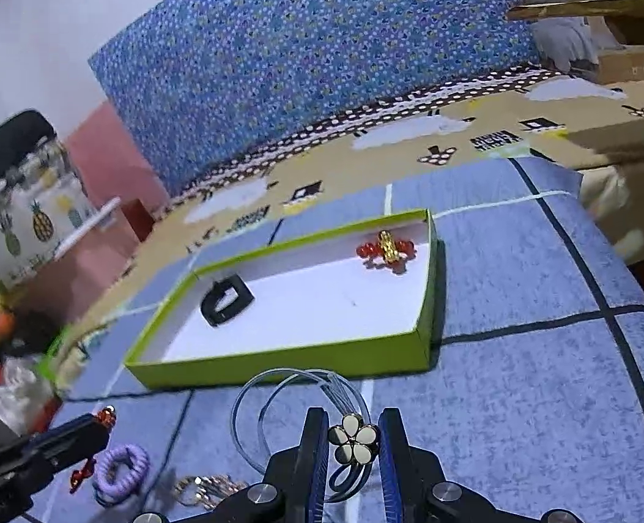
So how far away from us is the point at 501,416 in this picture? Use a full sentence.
The depth of the point at 501,416 is 16.3 cm.

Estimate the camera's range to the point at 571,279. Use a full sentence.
The camera sees the point at 571,279 at a depth of 21.5 cm.

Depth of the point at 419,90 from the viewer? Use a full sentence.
The point at 419,90 lies at roughly 131.2 cm from the camera.

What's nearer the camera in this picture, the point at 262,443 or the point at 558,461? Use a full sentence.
Of the point at 262,443 and the point at 558,461, the one in front from the camera's view is the point at 558,461.

